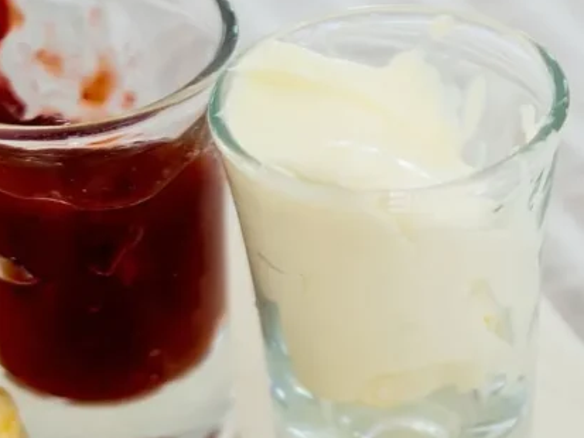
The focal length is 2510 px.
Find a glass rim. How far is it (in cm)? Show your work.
Location: (398, 12)
Opposite edges: (209, 117), (569, 86)
Size in the image = √((569 - 209)² + (117 - 86)²) = 361 px
Actual size ≈ 4.4 cm
Depth = focal length × actual size / size in the image = 2510 × 4.4 / 361 = 30.6 cm
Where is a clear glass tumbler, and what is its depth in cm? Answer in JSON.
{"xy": [402, 260], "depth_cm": 30.4}
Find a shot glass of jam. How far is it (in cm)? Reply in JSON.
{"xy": [89, 199], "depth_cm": 32.7}
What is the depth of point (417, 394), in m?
0.319
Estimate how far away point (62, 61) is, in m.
0.363
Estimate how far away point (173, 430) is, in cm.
35.7
